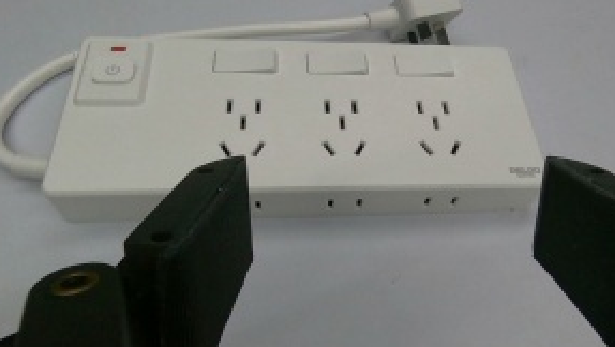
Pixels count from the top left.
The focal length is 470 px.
What is the distance between the camera and pixel column 489, row 266? [centimetres] No need to be exact. -> About 20 centimeters
Let me know the depth of pixel column 556, row 315. [centimetres] No need to be exact. -> About 19 centimeters
I want to know how far pixel column 489, row 178 is from the camera. [centimetres] No need to be exact. -> About 20 centimeters
Tell me the distance between the camera and pixel column 592, row 290. [centimetres] No need to be exact. -> About 8 centimeters
Give the depth of pixel column 343, row 343 relative to the camera. [centimetres] No need to be exact. -> About 19 centimeters
In three-dimensional space, how far apart are pixel column 489, row 178 and pixel column 343, row 343? [centimetres] No need to be exact. -> About 9 centimeters
From the camera, how far is pixel column 305, row 330? [centimetres] No need to be exact. -> About 19 centimeters
